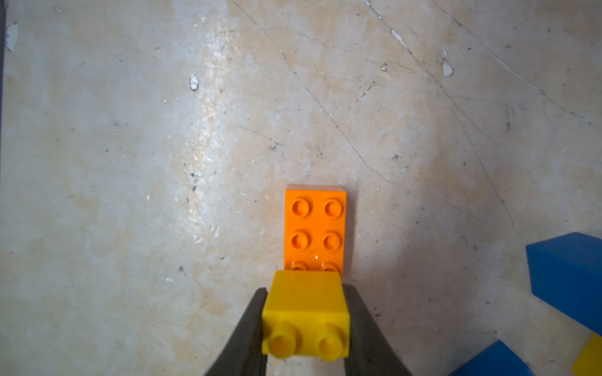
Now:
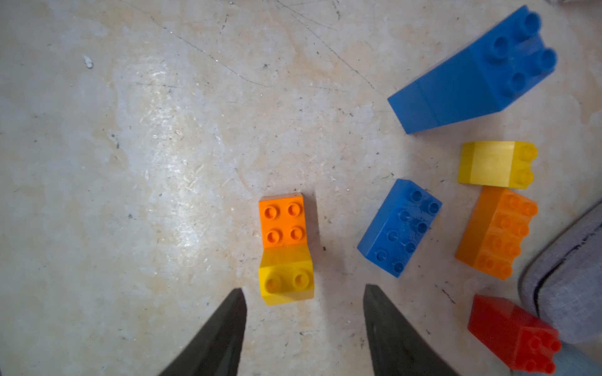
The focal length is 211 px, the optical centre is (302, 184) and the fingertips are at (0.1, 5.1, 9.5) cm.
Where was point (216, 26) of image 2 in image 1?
[356, 91]
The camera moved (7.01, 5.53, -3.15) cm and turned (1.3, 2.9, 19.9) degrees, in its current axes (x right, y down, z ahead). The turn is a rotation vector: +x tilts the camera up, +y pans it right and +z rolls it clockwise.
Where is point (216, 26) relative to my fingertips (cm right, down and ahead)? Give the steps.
Same point in image 1: (356, 91)
Lens distortion: small
Without the rotation = (356, 91) rotated by (-1.3, -2.9, -19.9) degrees = (311, 87)
Disparity in x = 311 - 216 = 95 px
Pixels from centre = 311 - 302 = 9 px
Depth = (focal length × move right - pixels from centre × move ahead) / disparity = (211 × 7.01 - 9 × (-3.15)) / 95 = (1479.11 - (-28.35)) / 95 = 1507.46 / 95 = 15.9 cm
Right of the camera ≈ -6.5 cm
Down from the camera ≈ -11.1 cm
Offset = (right, down, depth) - fingertips = (-6.5, -11.1, 15.9) - (0.1, 5.1, 9.5) = (-6.6, -16.2, 6.4) cm
Between the fingers? no
